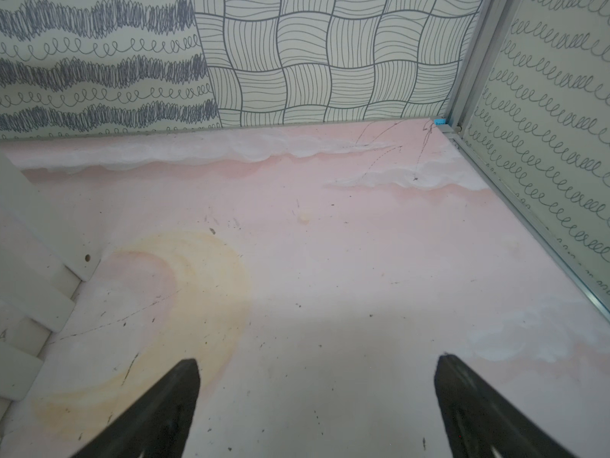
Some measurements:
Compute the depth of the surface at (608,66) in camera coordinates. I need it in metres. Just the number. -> 0.231
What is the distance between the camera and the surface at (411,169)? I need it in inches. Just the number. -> 12.3
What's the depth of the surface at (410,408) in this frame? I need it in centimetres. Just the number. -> 15.6
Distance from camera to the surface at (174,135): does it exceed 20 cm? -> Yep
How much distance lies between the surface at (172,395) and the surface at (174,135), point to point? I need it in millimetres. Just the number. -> 370
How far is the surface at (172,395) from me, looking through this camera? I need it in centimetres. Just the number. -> 8.2
